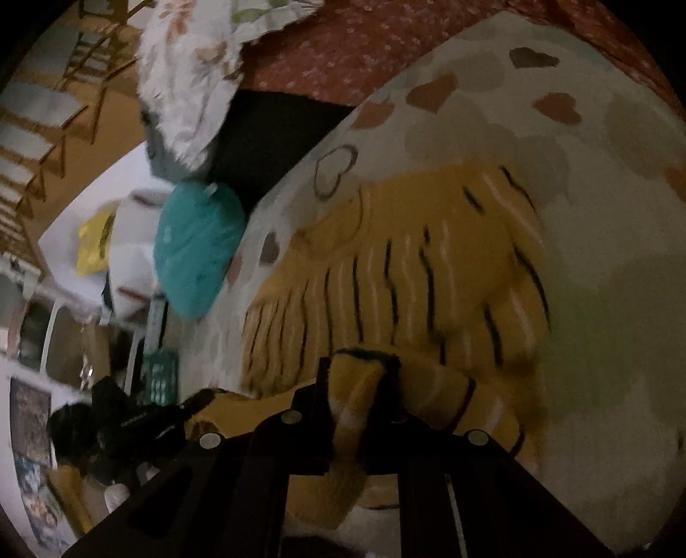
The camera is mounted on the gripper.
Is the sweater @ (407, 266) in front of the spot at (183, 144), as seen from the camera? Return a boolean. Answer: True
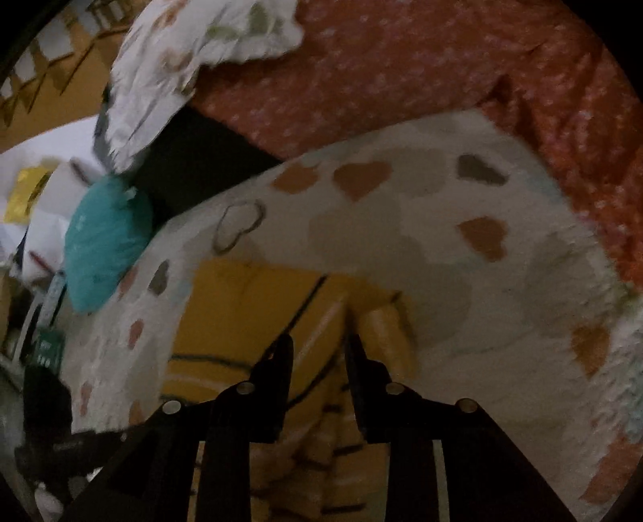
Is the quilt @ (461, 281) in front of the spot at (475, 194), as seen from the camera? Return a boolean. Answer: True
